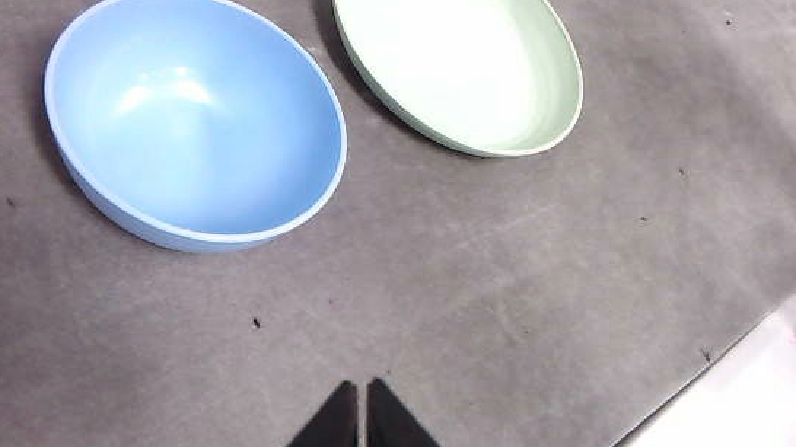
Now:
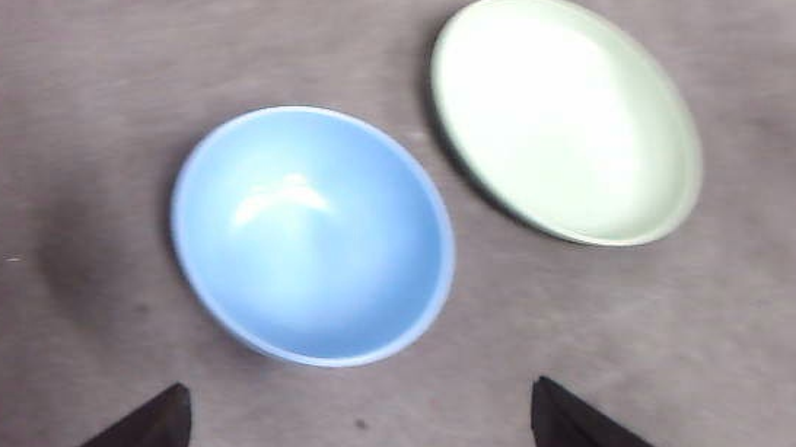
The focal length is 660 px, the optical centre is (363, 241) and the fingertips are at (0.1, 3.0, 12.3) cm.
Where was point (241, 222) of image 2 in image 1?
[123, 109]
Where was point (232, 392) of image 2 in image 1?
[114, 289]
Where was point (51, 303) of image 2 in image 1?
out of view
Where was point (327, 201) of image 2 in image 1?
[217, 98]
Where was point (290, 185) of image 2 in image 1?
[177, 79]
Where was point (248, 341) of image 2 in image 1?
[129, 216]
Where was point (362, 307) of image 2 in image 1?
[255, 199]
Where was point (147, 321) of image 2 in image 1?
[18, 216]
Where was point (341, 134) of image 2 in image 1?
[233, 26]
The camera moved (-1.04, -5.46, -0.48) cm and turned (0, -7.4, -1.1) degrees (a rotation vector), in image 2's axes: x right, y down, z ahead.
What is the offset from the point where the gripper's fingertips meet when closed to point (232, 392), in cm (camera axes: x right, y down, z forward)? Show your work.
Match in image 1: (114, 289)
Lens distortion: small
With the camera's turn undone = (114, 289) rotated by (0, 7.4, 1.1) degrees = (207, 283)
Disparity in y = 283 - 392 = -109 px
Pixels from centre = 283 - 241 = 42 px
Depth = (focal length * move down - pixels from centre * move ahead) / disparity = (660 * (-5.46) - 42 * (-0.48)) / (-109) = (-3603.6 - (-20.16)) / (-109) = -3583.44 / (-109) = 32.9 cm
Right of the camera = (x - centre x) * depth / focal length = (232 - 363) * 32.9 / 660 = -6.5 cm
Down from the camera = (y - centre y) * depth / focal length = (392 - 241) * 32.9 / 660 = 7.5 cm
Offset = (right, down, depth) - fingertips = (-6.5, 7.5, 32.9) - (0.1, 3.0, 12.3) = (-6.6, 4.5, 20.6) cm
Between the fingers? no
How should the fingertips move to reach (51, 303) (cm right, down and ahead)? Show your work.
Match in image 1: out of view, so can't triangulate
Depth by eye: about 31.7 cm
Right of the camera = (x - centre x) * depth / focal length = (51 - 363) * 31.7 / 660 = -15.0 cm
Down from the camera = (y - centre y) * depth / focal length = (303 - 241) * 31.7 / 660 = 3.0 cm
Offset = (right, down, depth) - fingertips = (-15.0, 3.0, 31.7) - (0.1, 3.0, 12.3) = (-15.1, 0.0, 19.4) cm
Between the fingers? no
